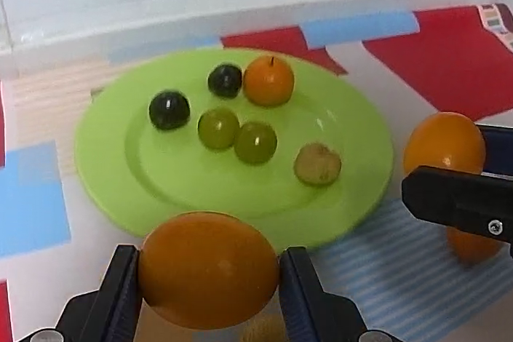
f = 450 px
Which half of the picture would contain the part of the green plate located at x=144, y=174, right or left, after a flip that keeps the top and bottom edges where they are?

right

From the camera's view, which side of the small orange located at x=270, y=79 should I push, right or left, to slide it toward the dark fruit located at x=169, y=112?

right

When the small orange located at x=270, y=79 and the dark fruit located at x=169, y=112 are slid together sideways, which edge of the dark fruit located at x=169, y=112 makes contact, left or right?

right

